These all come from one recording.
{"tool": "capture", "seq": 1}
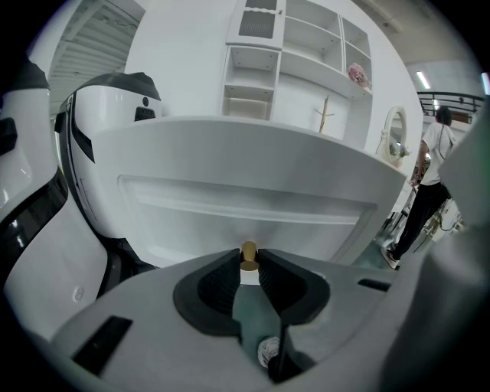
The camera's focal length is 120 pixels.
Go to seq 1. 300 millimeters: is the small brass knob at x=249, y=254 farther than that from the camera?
No.
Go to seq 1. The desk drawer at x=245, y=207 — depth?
116 millimeters.
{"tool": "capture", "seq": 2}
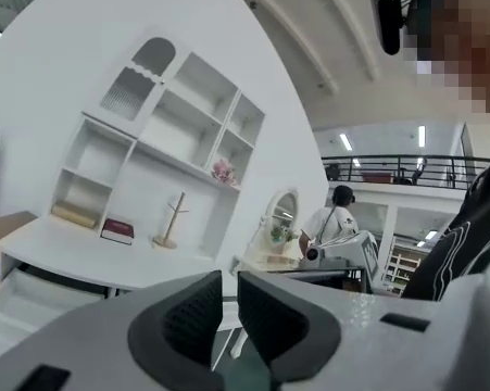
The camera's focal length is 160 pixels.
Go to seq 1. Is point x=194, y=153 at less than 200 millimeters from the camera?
Yes.
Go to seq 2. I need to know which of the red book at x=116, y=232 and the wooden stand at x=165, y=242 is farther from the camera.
The wooden stand.
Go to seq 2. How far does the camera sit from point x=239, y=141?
1079 millimeters.
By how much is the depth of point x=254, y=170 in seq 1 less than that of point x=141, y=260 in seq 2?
492 millimeters.
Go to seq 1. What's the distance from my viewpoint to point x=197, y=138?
89 millimeters.
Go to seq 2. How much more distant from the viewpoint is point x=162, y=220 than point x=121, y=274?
577 millimeters.
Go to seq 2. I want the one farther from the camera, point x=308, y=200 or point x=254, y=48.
Point x=308, y=200.
